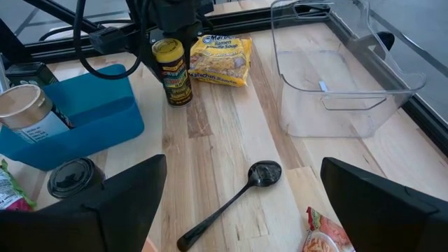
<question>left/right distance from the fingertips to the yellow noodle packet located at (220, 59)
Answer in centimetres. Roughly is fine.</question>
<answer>Left by 2 centimetres.</answer>
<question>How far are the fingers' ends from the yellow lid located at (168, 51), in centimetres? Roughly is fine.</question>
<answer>28 centimetres.</answer>
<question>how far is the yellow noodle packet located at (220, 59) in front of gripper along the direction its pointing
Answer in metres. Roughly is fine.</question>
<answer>0.35 metres.</answer>
